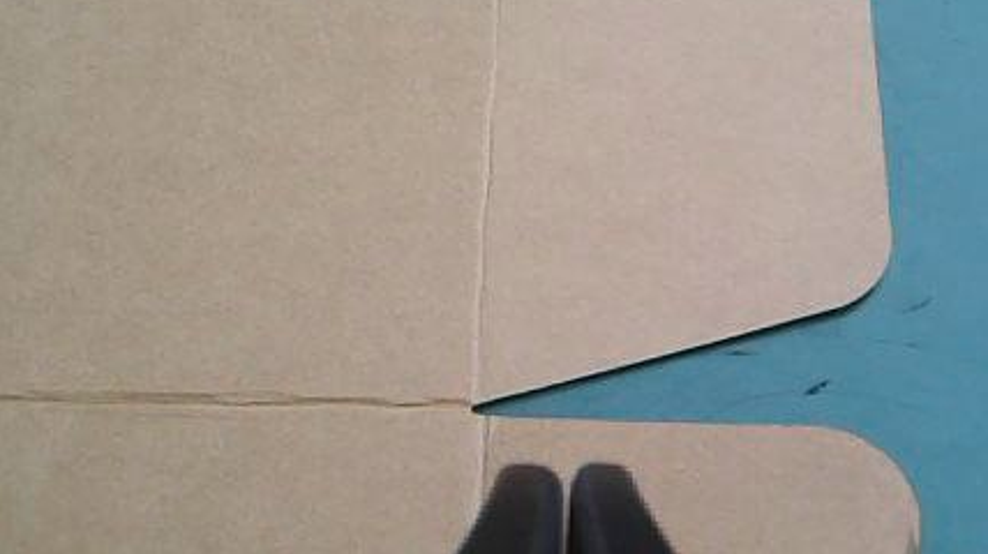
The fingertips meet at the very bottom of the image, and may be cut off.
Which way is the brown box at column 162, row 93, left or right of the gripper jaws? left
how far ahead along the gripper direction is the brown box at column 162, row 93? approx. 18.9 cm
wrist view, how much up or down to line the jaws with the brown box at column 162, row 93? up 0.5 cm
